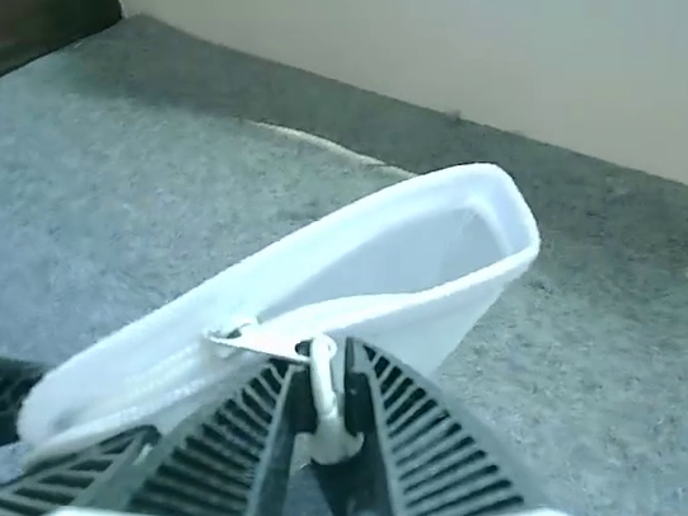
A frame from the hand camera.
Depth reading at the spot at pixel (256, 228)? Answer in a sentence.
I'd say 424 mm.
How far is the spot at pixel (65, 397) from where the picture was taken? Tell me briefly.
Approximately 124 mm.
From the camera, how far is the spot at pixel (132, 264)? Tell me briefly.
Depth: 408 mm.
Which one is closer to the lens, the spot at pixel (613, 170) or the spot at pixel (106, 52), in this image? Tell me briefly.
The spot at pixel (613, 170), by the look of it.
